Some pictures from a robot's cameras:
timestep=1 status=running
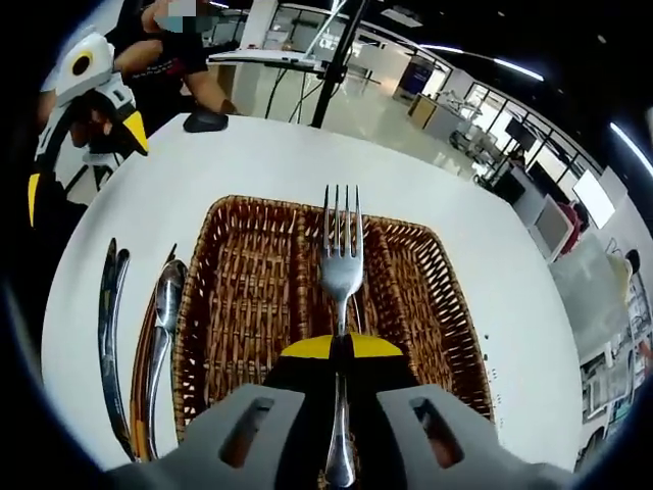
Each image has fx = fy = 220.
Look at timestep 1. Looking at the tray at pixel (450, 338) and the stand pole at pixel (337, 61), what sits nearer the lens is the tray.
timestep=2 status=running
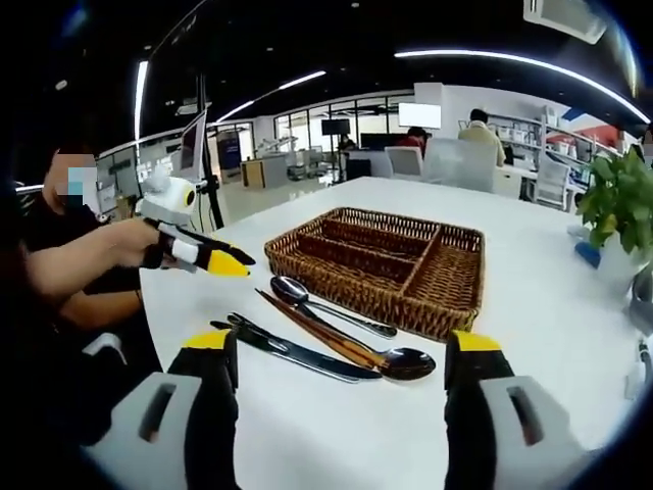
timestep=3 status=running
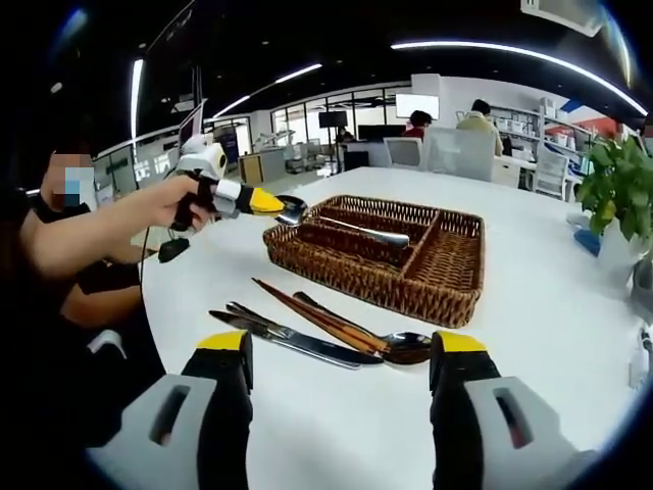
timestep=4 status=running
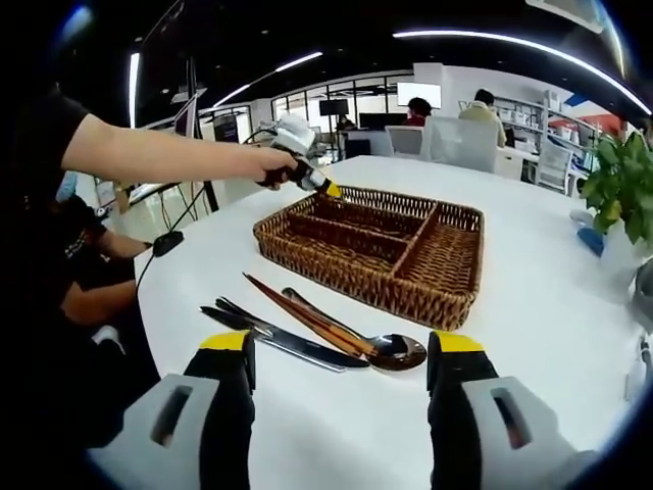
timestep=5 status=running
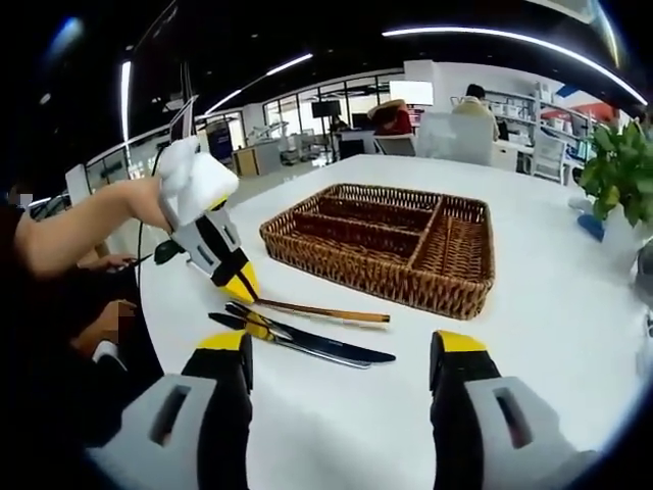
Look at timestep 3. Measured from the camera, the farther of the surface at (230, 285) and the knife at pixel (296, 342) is the surface at (230, 285).
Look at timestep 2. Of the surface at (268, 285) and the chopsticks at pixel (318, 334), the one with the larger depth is the surface at (268, 285).
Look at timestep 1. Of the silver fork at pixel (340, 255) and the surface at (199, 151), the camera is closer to the silver fork at pixel (340, 255).
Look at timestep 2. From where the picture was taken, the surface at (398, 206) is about 69.0 cm away.
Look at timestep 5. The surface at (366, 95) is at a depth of 446.6 cm.
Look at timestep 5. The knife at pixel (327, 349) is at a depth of 19.7 cm.
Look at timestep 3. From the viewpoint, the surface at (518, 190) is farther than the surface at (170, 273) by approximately 38.0 cm.
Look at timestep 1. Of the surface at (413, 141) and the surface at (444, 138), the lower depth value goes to the surface at (413, 141).
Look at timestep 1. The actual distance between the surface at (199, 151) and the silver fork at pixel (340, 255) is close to 32.3 cm.
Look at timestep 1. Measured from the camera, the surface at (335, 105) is 315.8 cm away.
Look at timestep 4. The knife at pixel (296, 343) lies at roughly 21.0 cm from the camera.
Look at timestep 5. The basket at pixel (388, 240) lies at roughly 31.4 cm from the camera.
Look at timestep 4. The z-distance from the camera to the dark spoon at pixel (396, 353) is 17.8 cm.
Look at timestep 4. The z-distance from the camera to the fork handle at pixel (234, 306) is 25.9 cm.
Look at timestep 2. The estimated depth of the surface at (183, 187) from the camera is 22.4 cm.
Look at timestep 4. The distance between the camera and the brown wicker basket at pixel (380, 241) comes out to 31.0 cm.
